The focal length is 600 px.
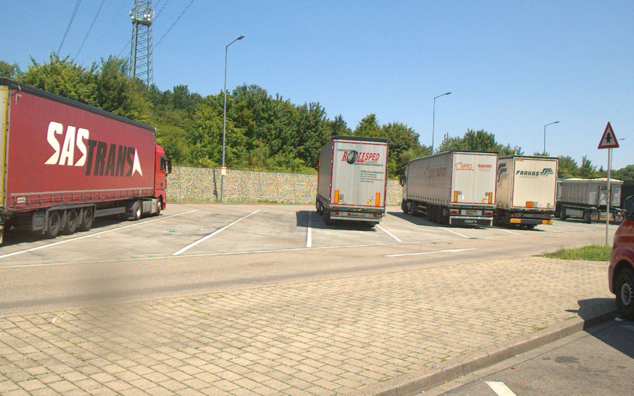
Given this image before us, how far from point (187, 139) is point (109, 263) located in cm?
4009

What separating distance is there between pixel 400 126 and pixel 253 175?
2836 centimetres

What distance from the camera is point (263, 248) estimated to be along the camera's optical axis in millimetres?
17909

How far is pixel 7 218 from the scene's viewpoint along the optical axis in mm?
14806

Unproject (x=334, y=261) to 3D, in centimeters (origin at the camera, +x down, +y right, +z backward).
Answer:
(147, 42, -1443)

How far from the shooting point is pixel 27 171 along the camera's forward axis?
15190 millimetres

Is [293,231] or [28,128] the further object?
[293,231]

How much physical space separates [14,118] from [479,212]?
24007 millimetres

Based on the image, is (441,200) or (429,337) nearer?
(429,337)

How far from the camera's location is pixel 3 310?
300 inches

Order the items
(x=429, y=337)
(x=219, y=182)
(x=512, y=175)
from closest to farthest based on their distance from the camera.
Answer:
(x=429, y=337) → (x=512, y=175) → (x=219, y=182)

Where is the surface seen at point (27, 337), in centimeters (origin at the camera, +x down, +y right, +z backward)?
(127, -275, -568)

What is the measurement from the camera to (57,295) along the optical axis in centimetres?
869

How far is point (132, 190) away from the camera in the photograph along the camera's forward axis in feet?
81.7

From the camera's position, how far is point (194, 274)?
1147cm

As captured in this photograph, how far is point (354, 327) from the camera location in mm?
6597

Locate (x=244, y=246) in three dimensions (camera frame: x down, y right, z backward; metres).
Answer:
(1.42, -2.20, -18.08)

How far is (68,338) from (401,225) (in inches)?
1049

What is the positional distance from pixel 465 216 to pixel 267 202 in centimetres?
2194

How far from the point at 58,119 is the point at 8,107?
2919mm

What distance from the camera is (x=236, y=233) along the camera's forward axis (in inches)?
875

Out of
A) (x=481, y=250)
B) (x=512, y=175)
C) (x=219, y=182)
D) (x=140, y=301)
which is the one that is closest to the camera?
(x=140, y=301)

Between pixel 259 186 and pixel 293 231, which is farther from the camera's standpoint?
pixel 259 186
